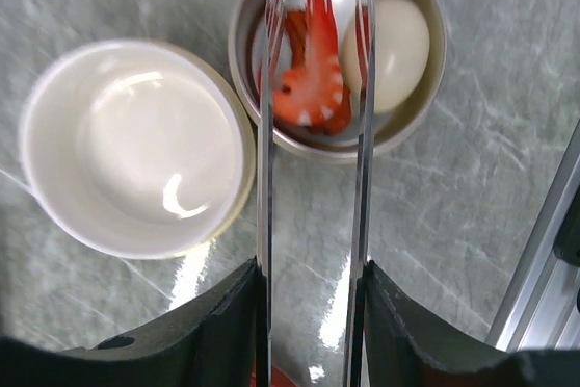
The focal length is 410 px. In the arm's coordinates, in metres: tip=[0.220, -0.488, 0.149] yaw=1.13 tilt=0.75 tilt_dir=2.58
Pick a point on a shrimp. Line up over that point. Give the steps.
Shrimp: pixel (308, 98)
Where the gripper would land: (301, 222)
Gap right in the image: about 0.001 m
Gap up in the image: about 0.072 m
Image right, in the arm's axes = (cos(yaw), sin(yaw)) = (cos(1.13), sin(1.13)) = (0.427, 0.904)
Image up, in the arm's axes = (-sin(yaw), cos(yaw)) = (-0.904, 0.427)
Move = gap right * image right + gap up * image up = 0.001 * (0.427, 0.904) + 0.072 * (-0.904, 0.427) = (-0.065, 0.032) m
Target = tip + move = (0.220, -0.488) + (-0.065, 0.032) = (0.155, -0.456) m
Distance to move = sqrt((-0.065)^2 + 0.032^2) = 0.072 m
Lined up before the move (within 0.02 m)? 0.072 >= 0.02, so no
